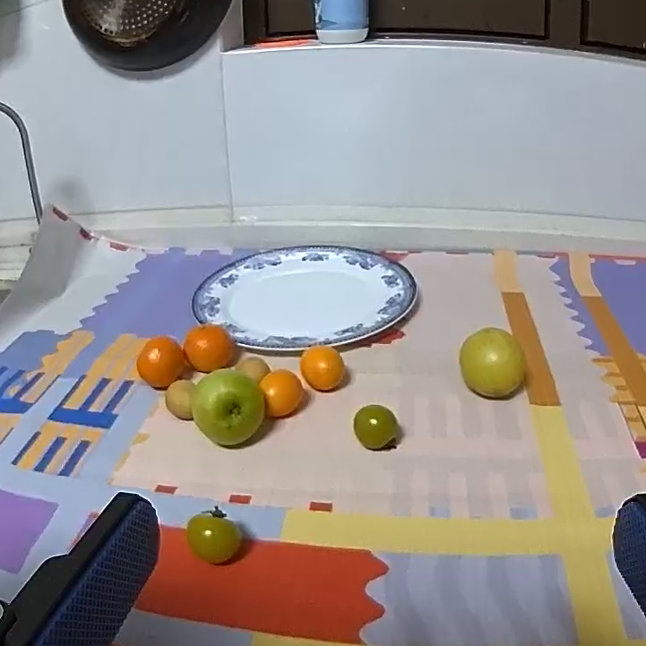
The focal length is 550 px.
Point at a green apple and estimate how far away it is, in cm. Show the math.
Position in the image: (227, 404)
Endpoints: (201, 379), (255, 433)
Span in pixels = sqrt((255 - 201)^2 + (433 - 379)^2) = 76 px
True span ≈ 4.9 cm
Distance from the camera = focal length * true span / span in pixels = 550 * 4.9 / 76 = 35.5 cm
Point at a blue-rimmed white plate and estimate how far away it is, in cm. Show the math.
Position in the image: (306, 295)
Endpoints: (193, 312), (415, 283)
Span in pixels = sqrt((415 - 193)^2 + (312 - 283)^2) = 224 px
True span ≈ 21.7 cm
Distance from the camera = focal length * true span / span in pixels = 550 * 21.7 / 224 = 53.3 cm
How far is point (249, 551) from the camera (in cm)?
27.9
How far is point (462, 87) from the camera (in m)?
0.546
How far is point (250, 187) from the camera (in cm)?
62.0
